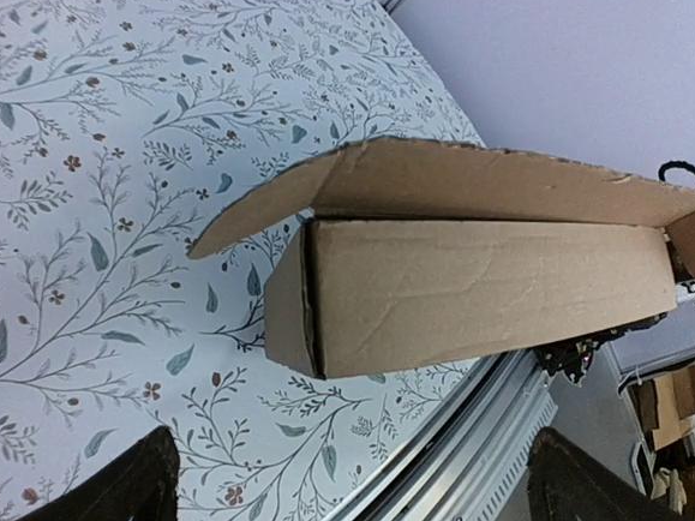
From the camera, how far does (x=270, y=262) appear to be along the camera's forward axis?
15.21 inches

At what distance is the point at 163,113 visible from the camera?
37.7cm

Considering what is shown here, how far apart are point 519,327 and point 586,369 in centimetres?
62.8

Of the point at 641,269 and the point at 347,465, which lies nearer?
the point at 641,269

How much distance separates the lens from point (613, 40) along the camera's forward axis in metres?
0.564

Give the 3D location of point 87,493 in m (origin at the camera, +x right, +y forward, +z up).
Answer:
(-0.051, 0.060, -0.046)

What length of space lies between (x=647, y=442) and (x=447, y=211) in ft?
3.258

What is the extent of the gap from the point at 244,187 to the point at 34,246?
0.696 ft

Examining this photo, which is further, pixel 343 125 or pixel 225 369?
pixel 343 125

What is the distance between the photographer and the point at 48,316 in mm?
251

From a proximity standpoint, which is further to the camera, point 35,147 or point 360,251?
point 35,147

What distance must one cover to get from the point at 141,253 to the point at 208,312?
0.250 feet

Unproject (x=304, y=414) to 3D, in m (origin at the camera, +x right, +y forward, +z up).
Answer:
(-0.038, 0.341, -0.136)

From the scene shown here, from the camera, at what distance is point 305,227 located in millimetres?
153

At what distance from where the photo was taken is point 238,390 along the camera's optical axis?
31.7 cm

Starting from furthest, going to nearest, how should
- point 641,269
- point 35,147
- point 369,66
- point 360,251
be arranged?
1. point 369,66
2. point 35,147
3. point 641,269
4. point 360,251

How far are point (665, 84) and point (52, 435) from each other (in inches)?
37.00

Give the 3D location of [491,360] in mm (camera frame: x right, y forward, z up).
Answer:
(192, 514, -135)

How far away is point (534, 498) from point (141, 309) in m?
0.301

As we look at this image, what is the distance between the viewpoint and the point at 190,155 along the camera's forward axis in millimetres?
378

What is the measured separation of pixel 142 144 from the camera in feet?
1.152

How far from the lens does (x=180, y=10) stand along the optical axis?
44.6cm

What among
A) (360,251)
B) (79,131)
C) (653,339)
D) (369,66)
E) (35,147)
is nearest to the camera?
(360,251)
